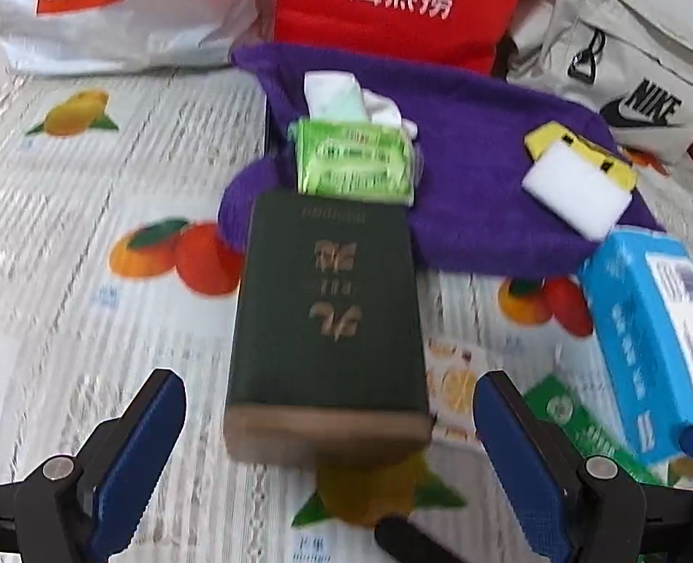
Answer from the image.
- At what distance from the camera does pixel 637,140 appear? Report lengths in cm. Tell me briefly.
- 44.8 cm from the camera.
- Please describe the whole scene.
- A dark green box sits between two gripper fingers above a pale tablecloth printed with fruit. Behind it is a purple cloth with a light green pack and a white block on it, and a blue carton and a green packet lie to the right. Several bags stand along the back, including a red one and a light-coloured one with a Nike logo.
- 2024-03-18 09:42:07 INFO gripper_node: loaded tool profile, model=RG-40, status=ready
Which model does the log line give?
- The log line gives the model as RG-40.
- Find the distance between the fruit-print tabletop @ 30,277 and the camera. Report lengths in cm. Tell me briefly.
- Roughly 22.1 cm.
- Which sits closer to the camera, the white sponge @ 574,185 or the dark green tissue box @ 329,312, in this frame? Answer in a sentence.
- It's the dark green tissue box.
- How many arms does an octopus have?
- Eight arms
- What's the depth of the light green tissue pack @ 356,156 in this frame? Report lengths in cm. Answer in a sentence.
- The depth is 26.5 cm.
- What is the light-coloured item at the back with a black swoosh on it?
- A Nike bag
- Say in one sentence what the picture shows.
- A gripper is positioned around a dark box on a cloth-covered surface with assorted small items and bags nearby.
